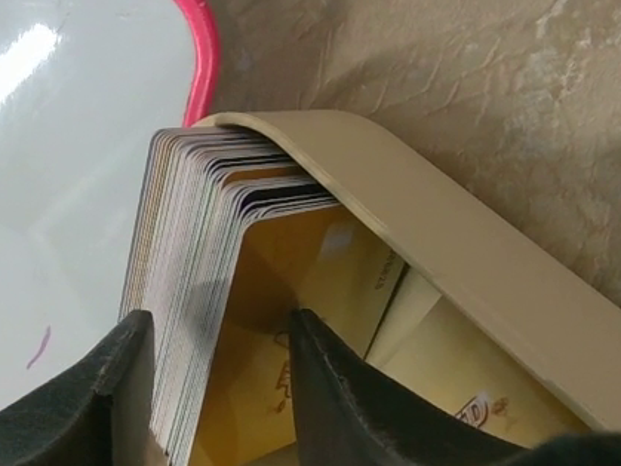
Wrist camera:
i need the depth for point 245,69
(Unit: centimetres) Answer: Looks like 20.6 cm.
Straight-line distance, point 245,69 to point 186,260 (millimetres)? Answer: The distance is about 86 mm.
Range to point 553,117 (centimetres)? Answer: Somewhere near 14.4 cm.
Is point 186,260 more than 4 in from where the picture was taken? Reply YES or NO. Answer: YES
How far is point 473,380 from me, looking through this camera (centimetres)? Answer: Estimated at 15.0 cm.
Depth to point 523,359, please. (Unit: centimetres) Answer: I'd say 10.9 cm.
